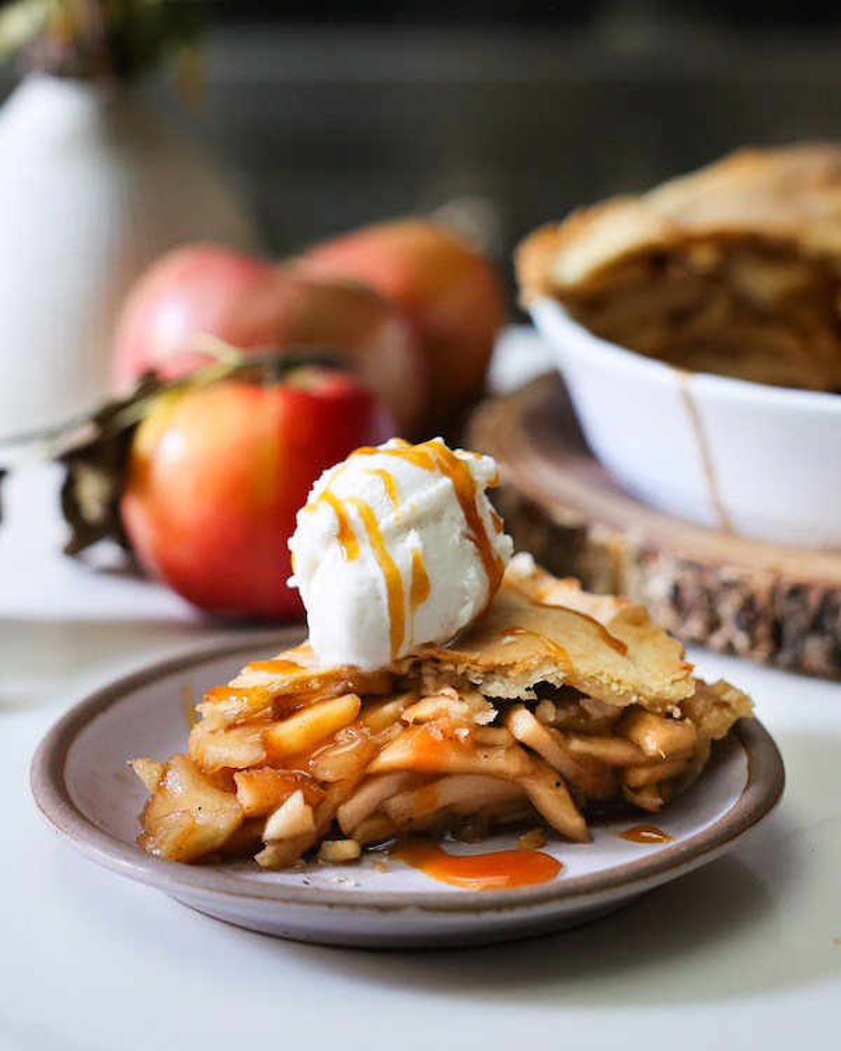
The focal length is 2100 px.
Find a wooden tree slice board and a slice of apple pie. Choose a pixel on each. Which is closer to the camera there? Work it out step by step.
Wooden tree slice board: pixel (653, 543), depth ≈ 62.4 cm
Slice of apple pie: pixel (443, 736), depth ≈ 47.4 cm
Depths: 47.4 < 62.4
Closer to the camera: slice of apple pie
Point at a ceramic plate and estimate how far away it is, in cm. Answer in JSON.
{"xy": [363, 889], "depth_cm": 45.8}
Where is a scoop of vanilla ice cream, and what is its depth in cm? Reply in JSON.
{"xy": [395, 551], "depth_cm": 48.6}
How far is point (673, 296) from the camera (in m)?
0.770
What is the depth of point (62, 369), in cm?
80.7
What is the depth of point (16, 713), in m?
0.580
